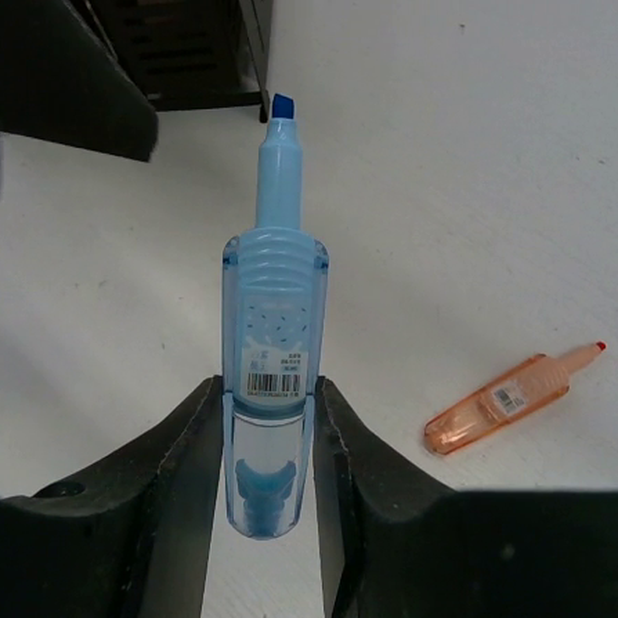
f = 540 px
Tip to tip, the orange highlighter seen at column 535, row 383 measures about 11.7 centimetres.
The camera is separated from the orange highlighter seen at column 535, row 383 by 29.9 centimetres.
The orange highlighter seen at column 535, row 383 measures 2.4 centimetres across.
